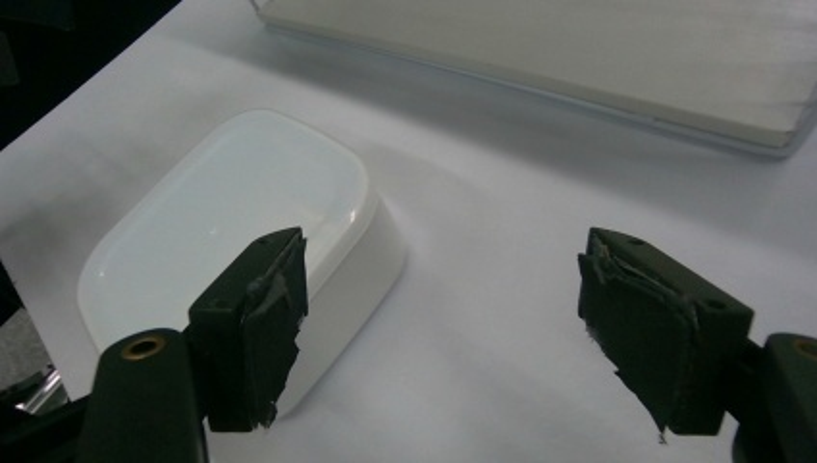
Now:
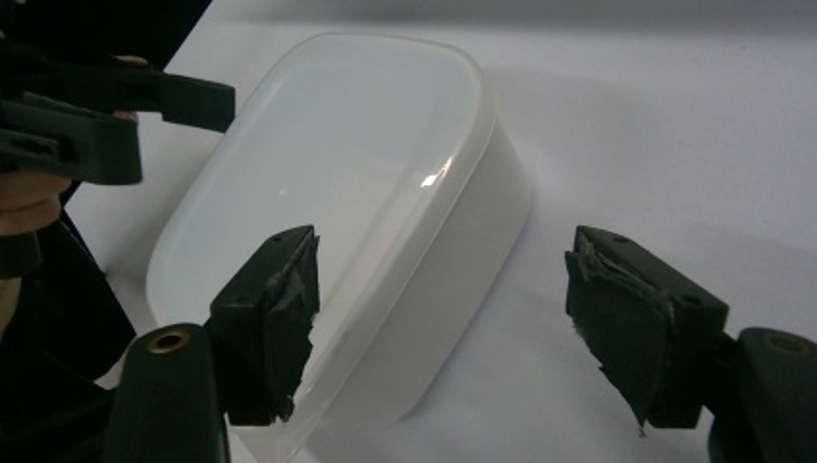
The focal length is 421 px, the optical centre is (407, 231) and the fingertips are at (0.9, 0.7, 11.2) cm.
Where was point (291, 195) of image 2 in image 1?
[221, 235]
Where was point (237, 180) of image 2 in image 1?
[173, 218]
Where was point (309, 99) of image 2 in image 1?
[241, 163]
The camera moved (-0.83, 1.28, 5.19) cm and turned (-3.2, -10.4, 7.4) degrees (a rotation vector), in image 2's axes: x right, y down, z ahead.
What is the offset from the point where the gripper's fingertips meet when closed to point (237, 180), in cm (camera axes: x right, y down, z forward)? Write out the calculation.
Match in image 1: (173, 218)
Lens distortion: small
With the camera's turn undone = (173, 218) rotated by (3.2, 10.4, -7.4) degrees = (263, 220)
Shift in y = 220 - 180 = 40 px
Pixels from centre = 220 - 231 = -11 px
Depth = (focal length * move down - pixels from centre * move ahead) / shift = (421 * 1.28 - (-11) * 5.19) / 40 = (538.88 - (-57.09)) / 40 = 595.97 / 40 = 14.9 cm
Right of the camera = (x - centre x) * depth / focal length = (237 - 407) * 14.9 / 421 = -6.0 cm
Down from the camera = (y - centre y) * depth / focal length = (180 - 231) * 14.9 / 421 = -1.8 cm
Offset = (right, down, depth) - fingertips = (-6.0, -1.8, 14.9) - (0.9, 0.7, 11.2) = (-6.9, -2.5, 3.7) cm
Between the fingers? no
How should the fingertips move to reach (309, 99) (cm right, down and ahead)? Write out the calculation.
Match in image 1: (241, 163)
Lens distortion: small
With the camera's turn undone = (241, 163) rotated by (3.2, 10.4, -7.4) degrees = (315, 159)
Shift in y = 159 - 99 = 60 px
Pixels from centre = 159 - 231 = -72 px
Depth = (focal length * move down - pixels from centre * move ahead) / shift = (421 * 1.28 - (-72) * 5.19) / 60 = (538.88 - (-373.68)) / 60 = 912.56 / 60 = 15.2 cm
Right of the camera = (x - centre x) * depth / focal length = (309 - 407) * 15.2 / 421 = -3.5 cm
Down from the camera = (y - centre y) * depth / focal length = (99 - 231) * 15.2 / 421 = -4.8 cm
Offset = (right, down, depth) - fingertips = (-3.5, -4.8, 15.2) - (0.9, 0.7, 11.2) = (-4.4, -5.5, 4.0) cm
Between the fingers? no
